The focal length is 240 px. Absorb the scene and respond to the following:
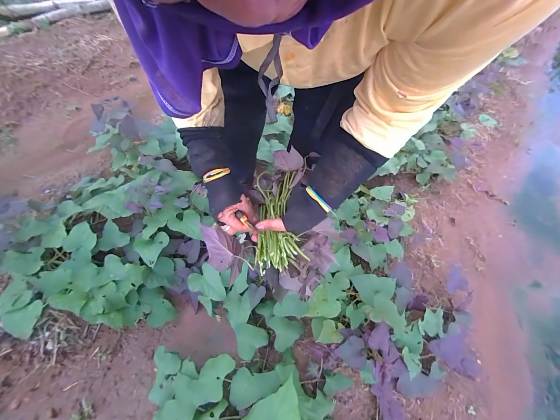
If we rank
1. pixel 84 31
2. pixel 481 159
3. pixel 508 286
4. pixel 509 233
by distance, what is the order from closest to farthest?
pixel 508 286 → pixel 509 233 → pixel 481 159 → pixel 84 31

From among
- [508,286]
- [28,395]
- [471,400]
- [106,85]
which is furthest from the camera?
[106,85]

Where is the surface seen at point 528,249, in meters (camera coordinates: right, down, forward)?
(1.136, 0.182, 1.086)

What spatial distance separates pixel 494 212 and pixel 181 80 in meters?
1.506

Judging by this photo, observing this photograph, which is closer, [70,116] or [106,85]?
[70,116]

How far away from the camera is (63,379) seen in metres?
0.684

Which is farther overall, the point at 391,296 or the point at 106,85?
the point at 106,85

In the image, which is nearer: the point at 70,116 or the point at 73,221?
the point at 73,221

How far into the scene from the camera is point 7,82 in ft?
4.811

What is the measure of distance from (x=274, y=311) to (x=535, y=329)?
97.7 cm

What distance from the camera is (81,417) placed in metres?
0.636

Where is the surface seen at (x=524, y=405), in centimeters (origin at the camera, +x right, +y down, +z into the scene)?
(78.6, 62.7, 76.2)

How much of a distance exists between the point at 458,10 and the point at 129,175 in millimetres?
1004

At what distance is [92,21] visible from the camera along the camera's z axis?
6.266 ft

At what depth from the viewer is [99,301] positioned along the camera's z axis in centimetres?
64.1

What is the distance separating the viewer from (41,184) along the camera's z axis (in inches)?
40.75

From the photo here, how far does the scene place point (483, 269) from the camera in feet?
3.246

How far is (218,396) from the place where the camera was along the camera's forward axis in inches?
23.50

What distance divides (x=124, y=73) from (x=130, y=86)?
0.183 m

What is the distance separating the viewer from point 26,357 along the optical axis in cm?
67.4

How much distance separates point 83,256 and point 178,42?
77.4 centimetres

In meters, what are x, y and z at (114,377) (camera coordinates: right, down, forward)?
(-0.494, 0.498, 0.708)

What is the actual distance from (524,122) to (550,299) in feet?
4.404
